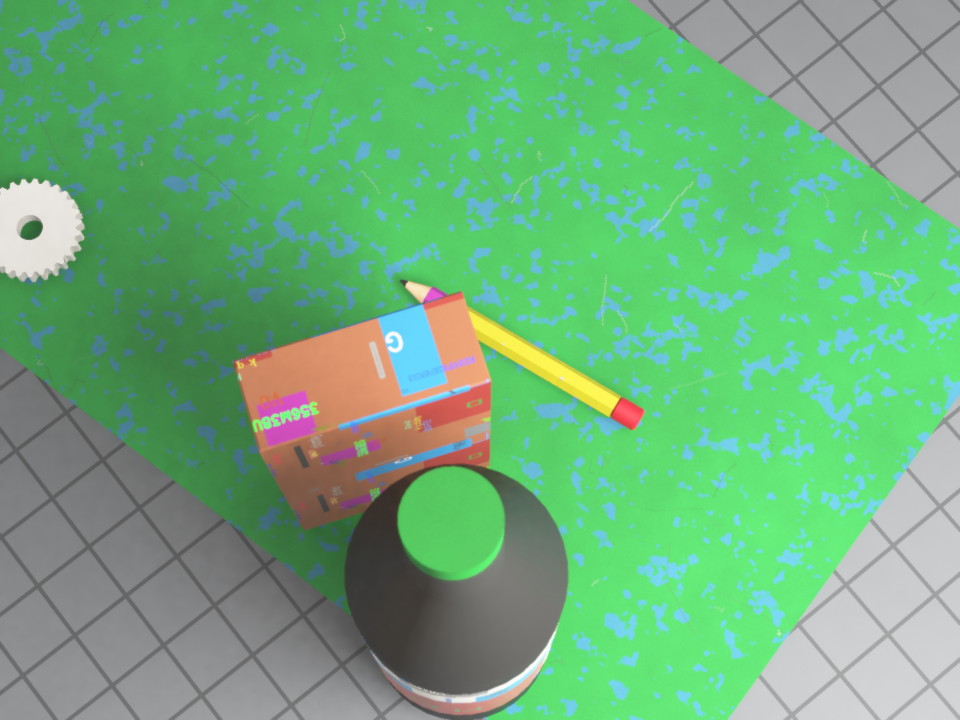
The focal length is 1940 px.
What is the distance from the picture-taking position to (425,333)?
68.5 cm

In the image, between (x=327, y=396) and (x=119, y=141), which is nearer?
(x=327, y=396)

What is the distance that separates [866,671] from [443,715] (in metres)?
0.184

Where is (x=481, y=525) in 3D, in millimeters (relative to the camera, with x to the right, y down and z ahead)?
(0, 46, 543)

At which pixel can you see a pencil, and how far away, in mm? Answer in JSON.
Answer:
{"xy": [542, 363], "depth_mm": 854}

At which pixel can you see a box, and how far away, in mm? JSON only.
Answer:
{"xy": [369, 406], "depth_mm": 679}

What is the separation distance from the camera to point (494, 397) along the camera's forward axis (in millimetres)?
861

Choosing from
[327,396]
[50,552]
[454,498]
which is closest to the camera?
[454,498]

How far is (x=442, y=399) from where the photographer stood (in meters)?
0.686

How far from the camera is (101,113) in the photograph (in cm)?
89.3

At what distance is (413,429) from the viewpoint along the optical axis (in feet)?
2.356

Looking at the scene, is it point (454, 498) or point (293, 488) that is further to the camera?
point (293, 488)

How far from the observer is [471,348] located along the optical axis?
26.92 inches

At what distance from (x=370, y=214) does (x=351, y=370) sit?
0.694ft

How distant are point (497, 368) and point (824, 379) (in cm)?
14.6

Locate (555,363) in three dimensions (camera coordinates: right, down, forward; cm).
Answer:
(3.3, 0.2, 85.4)

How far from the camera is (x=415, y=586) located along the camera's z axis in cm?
60.4

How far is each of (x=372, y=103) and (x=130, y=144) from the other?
113 millimetres

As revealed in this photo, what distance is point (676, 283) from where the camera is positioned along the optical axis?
34.39 inches
